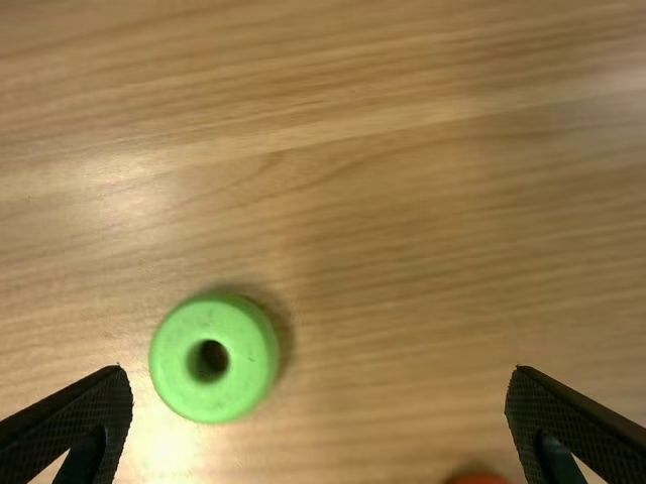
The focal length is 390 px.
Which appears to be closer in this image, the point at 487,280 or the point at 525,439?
the point at 525,439

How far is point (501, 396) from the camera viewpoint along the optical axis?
167 millimetres

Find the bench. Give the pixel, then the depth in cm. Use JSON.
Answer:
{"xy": [404, 253], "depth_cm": 17.3}

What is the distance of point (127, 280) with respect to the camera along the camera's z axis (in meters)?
0.177

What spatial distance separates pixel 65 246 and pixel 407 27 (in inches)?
7.44

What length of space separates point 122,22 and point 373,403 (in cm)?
21.3

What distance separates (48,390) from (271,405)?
0.331 feet

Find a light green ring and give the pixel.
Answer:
[174,375]

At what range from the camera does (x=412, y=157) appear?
0.580ft

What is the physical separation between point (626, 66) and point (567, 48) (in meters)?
0.027

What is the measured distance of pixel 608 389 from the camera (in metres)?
0.165

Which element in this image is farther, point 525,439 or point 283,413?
point 283,413

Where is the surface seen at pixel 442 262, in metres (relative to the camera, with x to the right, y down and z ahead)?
(0.055, 0.008, 0.172)

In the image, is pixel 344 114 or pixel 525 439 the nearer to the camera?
pixel 525 439

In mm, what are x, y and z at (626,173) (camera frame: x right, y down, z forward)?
(138, -31, 173)

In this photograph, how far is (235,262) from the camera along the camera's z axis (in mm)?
176

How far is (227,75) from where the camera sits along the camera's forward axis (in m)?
0.183

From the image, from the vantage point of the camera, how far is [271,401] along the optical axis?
17.0 centimetres

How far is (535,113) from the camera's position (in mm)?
176
